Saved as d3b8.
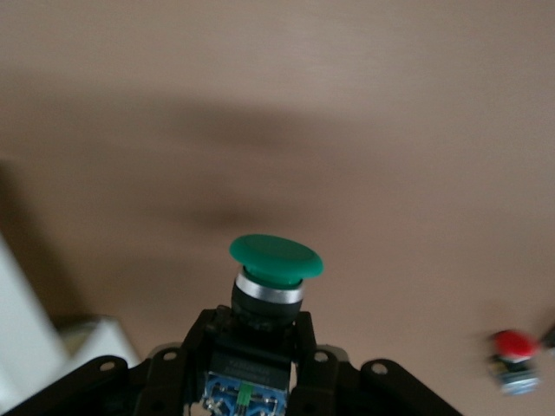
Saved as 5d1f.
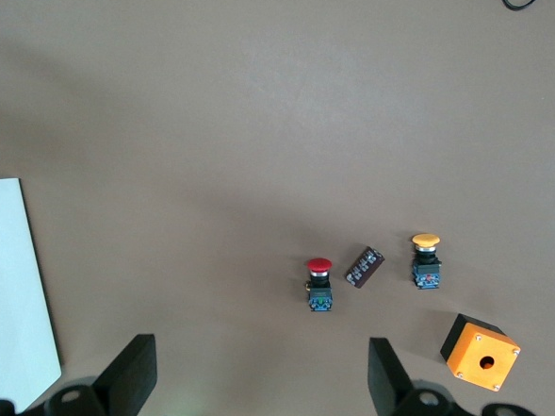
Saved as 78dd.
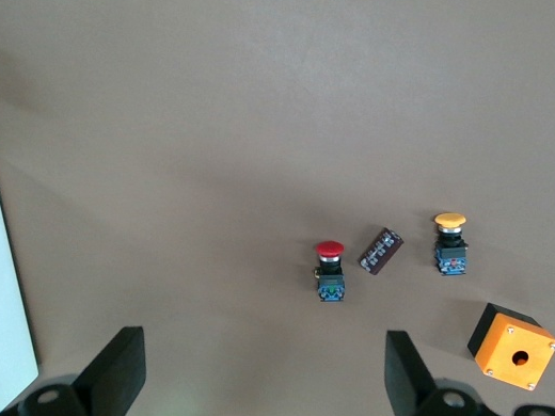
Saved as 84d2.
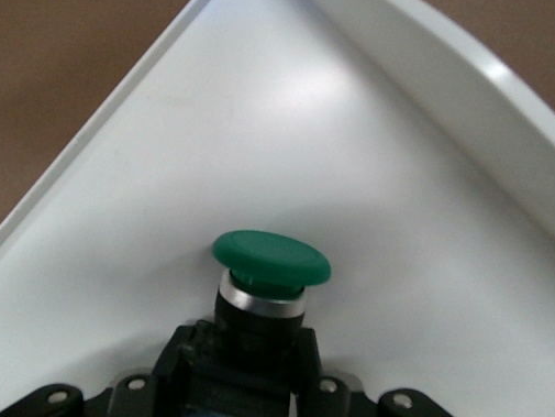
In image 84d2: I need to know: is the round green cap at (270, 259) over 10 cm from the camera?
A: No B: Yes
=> B
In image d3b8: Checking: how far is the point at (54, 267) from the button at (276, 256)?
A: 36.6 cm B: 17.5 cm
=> A
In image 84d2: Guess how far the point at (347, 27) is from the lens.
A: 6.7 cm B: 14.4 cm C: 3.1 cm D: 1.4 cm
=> B
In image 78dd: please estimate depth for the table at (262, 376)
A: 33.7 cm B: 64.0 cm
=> B
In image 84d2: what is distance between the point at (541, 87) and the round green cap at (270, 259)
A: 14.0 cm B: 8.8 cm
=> A
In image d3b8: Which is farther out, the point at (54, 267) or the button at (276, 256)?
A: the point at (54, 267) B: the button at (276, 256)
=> A
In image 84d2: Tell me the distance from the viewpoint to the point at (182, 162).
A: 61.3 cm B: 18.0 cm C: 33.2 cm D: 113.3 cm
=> B
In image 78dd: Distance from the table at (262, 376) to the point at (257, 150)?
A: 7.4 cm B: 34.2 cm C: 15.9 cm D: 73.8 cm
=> B
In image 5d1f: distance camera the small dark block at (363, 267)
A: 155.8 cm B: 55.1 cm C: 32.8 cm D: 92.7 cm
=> B
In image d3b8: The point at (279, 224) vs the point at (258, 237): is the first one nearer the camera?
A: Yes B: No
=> B
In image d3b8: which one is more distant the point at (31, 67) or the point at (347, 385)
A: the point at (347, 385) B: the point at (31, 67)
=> B
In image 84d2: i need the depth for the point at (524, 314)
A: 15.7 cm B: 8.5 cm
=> A
